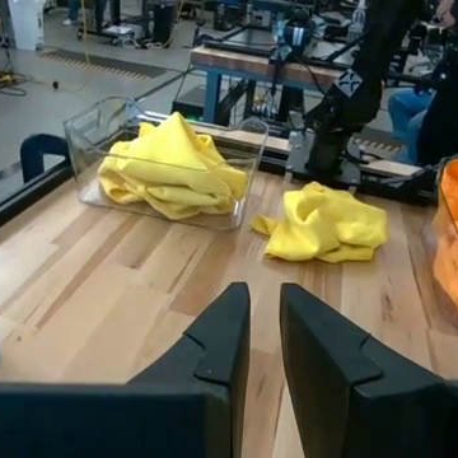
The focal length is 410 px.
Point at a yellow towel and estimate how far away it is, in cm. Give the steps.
Location: (331, 229)
Edge pixels: (255, 218), (386, 226)
Span in the image = √((386 − 255)² + (226 − 218)²) = 131 px
Real span ≈ 17.2 cm
Depth = focal length × real span ÷ span in the image = 410 × 17.2 ÷ 131 = 53.8 cm
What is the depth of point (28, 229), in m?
0.50
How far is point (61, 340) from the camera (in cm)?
36.5
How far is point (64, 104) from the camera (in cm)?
348.5
